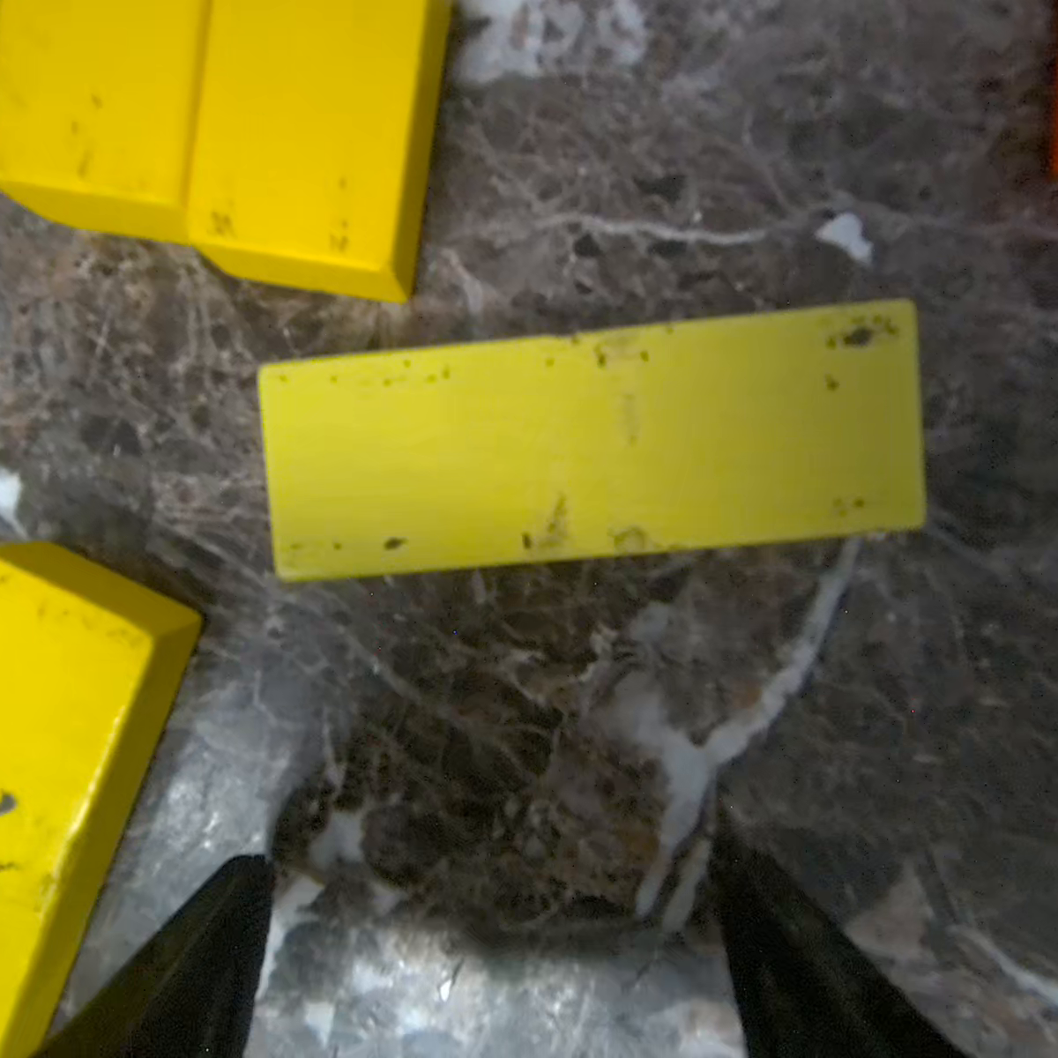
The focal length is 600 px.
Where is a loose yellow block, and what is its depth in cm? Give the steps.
Location: (592, 439)
Edge pixels: (267, 471), (921, 414)
Size in the image = √((921 − 267)² + (471 − 414)²) = 656 px
True size ≈ 8.9 cm
Distance = focal length × true size ÷ size in the image = 600 × 8.9 ÷ 656 = 8.1 cm
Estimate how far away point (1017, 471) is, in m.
0.092
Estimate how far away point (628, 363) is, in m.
0.080
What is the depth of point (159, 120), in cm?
8.1
